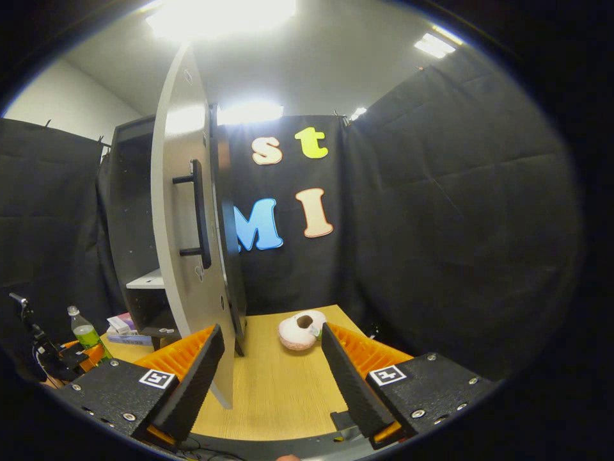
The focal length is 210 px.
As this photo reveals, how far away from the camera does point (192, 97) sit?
0.251 meters

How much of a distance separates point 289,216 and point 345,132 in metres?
0.718

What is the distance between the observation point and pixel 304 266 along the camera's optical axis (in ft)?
3.319

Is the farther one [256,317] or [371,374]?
[256,317]

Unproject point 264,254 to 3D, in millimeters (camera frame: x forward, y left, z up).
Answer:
(983, 208, -135)

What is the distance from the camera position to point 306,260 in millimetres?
1015

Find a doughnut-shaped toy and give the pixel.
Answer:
(301,330)

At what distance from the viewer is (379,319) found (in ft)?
2.934

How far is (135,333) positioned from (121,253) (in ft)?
1.403

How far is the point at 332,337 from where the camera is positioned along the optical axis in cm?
12.2

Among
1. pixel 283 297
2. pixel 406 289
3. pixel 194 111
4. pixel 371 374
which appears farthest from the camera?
pixel 283 297

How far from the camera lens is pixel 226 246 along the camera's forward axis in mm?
492

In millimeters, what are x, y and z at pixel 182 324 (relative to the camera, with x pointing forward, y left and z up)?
(178, 137, -124)

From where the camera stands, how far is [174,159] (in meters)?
0.190

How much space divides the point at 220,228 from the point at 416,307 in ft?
2.636

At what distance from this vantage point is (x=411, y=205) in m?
0.769

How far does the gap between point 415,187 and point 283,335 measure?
81.2cm

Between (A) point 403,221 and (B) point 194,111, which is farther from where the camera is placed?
(A) point 403,221
